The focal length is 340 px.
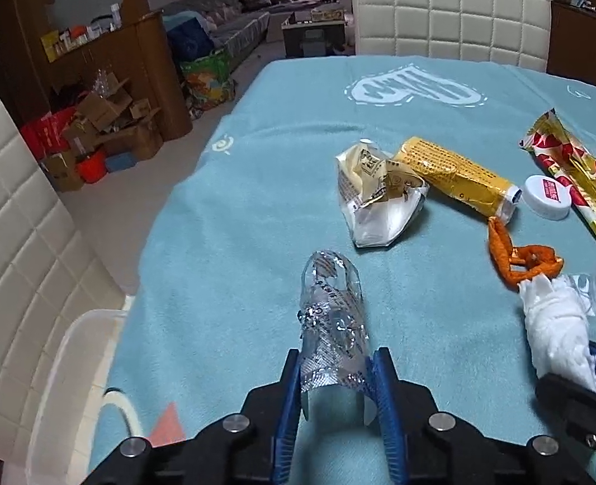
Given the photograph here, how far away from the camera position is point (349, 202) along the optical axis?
0.695 feet

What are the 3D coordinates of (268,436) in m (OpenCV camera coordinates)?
(-0.009, 0.047, 0.075)

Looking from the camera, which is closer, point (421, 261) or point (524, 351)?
point (524, 351)

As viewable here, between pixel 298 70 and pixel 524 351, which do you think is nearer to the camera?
pixel 524 351

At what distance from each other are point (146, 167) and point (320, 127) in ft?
6.331

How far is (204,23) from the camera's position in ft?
7.280

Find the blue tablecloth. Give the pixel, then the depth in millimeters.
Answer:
(255,205), 236 millimeters

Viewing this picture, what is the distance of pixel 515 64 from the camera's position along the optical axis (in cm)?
51.1

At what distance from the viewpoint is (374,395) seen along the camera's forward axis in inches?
4.05

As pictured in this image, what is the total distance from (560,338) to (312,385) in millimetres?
100

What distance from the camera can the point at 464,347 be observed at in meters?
0.142

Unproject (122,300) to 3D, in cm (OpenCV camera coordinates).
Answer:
(-34.3, 10.3, 59.8)

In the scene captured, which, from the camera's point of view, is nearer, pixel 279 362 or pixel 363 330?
pixel 363 330

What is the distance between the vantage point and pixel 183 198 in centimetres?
25.8

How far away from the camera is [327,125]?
299 mm

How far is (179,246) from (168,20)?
259.2 centimetres

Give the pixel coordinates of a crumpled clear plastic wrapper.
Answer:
(333, 311)

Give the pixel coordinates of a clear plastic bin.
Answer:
(70, 395)

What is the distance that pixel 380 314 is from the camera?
163 mm

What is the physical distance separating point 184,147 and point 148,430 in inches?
82.67
